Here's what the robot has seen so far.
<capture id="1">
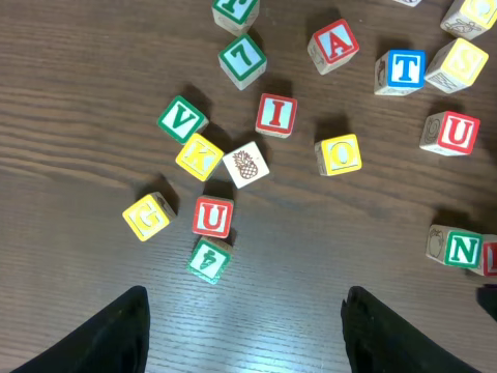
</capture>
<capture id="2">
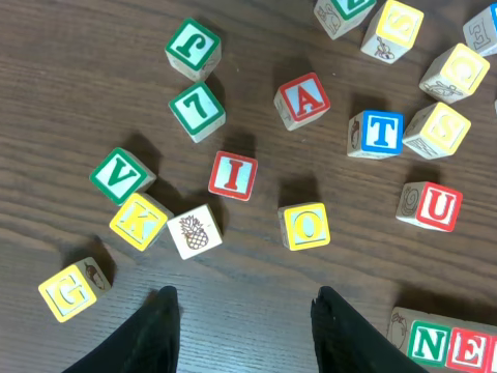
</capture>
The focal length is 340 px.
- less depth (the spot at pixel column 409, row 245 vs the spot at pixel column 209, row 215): the spot at pixel column 209, row 215
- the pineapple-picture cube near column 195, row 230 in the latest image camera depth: 23 centimetres
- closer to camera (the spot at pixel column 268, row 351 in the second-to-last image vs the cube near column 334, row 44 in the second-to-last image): the cube near column 334, row 44 in the second-to-last image
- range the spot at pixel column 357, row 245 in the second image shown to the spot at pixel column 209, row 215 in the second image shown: 12 centimetres
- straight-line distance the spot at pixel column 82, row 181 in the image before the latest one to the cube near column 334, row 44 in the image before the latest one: 25 centimetres
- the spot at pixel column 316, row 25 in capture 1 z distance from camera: 30 centimetres
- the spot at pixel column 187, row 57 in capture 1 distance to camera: 30 centimetres
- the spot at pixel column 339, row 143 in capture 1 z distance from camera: 28 centimetres
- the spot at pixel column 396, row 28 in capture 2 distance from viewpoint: 25 centimetres
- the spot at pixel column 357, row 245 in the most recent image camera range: 27 centimetres
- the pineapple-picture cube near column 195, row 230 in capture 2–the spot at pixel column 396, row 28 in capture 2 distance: 21 centimetres
